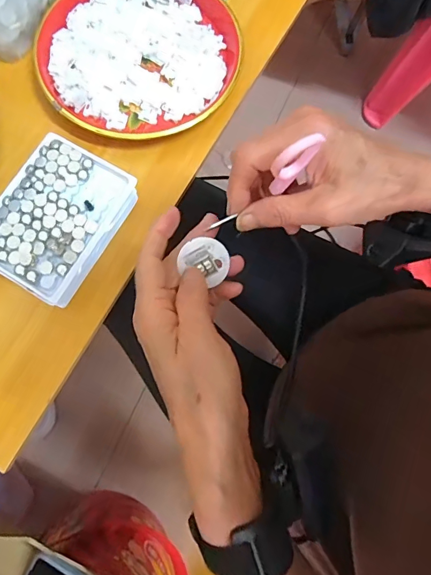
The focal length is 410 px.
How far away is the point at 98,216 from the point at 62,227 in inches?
1.28

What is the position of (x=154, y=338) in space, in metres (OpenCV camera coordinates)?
(-0.035, 0.026, 0.229)

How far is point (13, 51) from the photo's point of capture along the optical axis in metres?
0.398

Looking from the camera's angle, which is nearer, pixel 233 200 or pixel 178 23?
pixel 233 200

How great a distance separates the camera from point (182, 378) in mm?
222

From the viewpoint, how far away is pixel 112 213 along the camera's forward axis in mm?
352

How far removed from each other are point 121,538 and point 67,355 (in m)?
0.395

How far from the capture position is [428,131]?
40.31 inches

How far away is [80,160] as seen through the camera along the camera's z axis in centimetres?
35.0

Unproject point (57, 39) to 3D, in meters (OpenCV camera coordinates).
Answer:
(-0.176, -0.277, 0.406)

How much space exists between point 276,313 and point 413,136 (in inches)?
29.40

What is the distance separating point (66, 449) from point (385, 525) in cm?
71.8

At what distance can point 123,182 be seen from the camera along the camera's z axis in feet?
1.172

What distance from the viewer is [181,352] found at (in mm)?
224

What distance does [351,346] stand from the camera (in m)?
0.414

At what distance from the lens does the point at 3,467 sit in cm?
34.8

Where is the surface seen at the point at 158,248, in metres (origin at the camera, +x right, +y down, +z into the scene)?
(-0.037, -0.026, 0.258)

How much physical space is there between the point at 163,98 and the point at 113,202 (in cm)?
14.5

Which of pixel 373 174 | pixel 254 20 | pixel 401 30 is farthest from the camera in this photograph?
pixel 401 30

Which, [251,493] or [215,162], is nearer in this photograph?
[251,493]

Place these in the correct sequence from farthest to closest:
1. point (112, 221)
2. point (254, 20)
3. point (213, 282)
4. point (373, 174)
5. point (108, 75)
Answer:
1. point (254, 20)
2. point (108, 75)
3. point (112, 221)
4. point (213, 282)
5. point (373, 174)

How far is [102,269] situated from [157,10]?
0.999ft
